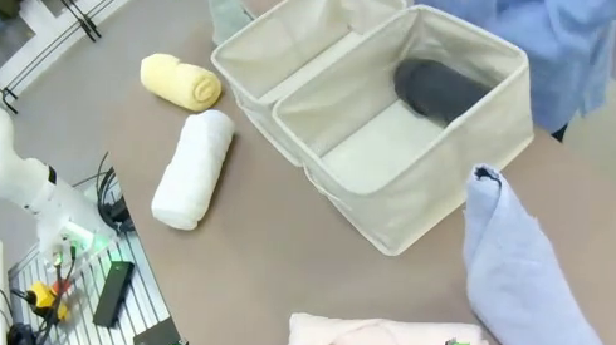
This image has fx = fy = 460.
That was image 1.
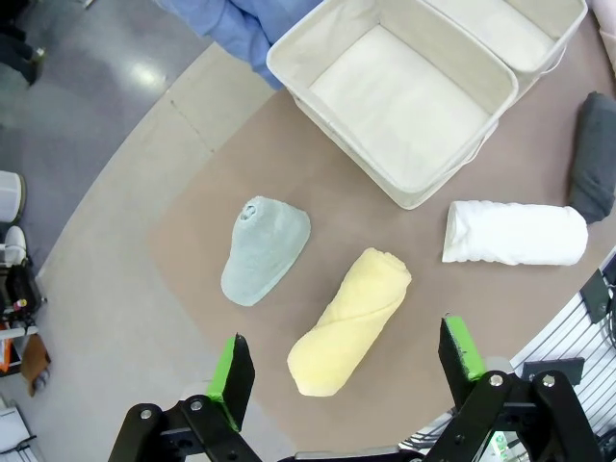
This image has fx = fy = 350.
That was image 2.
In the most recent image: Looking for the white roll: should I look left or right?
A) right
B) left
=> A)
